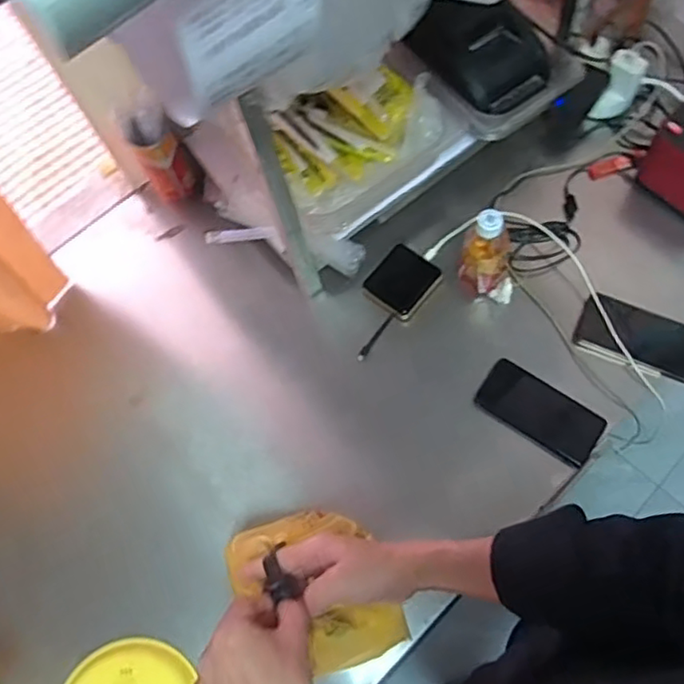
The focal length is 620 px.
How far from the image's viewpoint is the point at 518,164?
3.305 ft

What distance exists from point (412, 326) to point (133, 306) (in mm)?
418

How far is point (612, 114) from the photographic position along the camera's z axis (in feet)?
3.084

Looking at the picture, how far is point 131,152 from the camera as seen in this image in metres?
0.904

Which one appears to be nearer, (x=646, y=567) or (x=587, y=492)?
(x=646, y=567)

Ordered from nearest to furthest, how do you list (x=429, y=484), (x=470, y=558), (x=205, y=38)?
(x=205, y=38), (x=470, y=558), (x=429, y=484)

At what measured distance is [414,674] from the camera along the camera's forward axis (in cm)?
137.0

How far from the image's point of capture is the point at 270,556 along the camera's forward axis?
1.866 ft

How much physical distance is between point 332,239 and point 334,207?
0.136ft

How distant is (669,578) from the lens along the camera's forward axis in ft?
1.328

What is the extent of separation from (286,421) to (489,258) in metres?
0.449

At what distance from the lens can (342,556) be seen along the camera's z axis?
538 millimetres

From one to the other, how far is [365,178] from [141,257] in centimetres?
37.8

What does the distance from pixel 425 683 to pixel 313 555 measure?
101.8 centimetres

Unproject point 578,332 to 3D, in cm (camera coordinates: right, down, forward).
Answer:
(31.9, -1.3, 81.6)

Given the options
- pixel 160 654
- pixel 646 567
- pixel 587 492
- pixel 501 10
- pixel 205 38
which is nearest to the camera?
pixel 205 38

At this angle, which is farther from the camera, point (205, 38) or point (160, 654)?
point (160, 654)

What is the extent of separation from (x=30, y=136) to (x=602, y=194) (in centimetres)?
94.6

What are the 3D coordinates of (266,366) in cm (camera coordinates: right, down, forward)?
(-12.4, 4.3, 104.9)

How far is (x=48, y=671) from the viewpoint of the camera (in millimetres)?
768

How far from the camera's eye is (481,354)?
0.864m

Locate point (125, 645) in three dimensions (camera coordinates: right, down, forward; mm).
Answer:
(-247, 350, 723)

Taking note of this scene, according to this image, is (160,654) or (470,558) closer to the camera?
(470,558)
